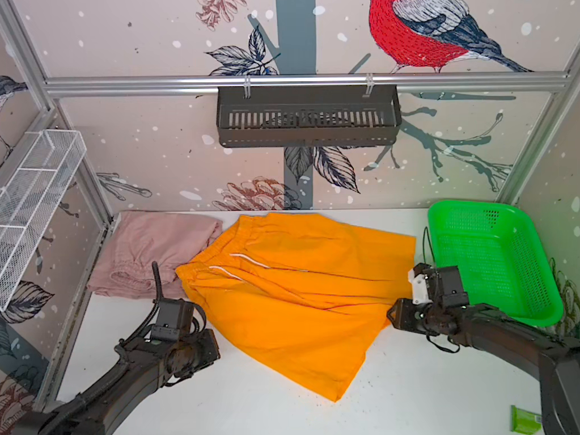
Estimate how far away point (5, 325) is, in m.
0.843
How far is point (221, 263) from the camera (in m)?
1.087
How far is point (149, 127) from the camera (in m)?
1.058
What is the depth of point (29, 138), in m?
0.889
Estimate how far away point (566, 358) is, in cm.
47.9
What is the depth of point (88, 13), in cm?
85.4
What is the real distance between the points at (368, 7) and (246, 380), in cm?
83.1
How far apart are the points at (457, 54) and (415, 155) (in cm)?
27.3
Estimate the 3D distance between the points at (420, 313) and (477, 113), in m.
0.558
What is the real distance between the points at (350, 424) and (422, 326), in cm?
25.4
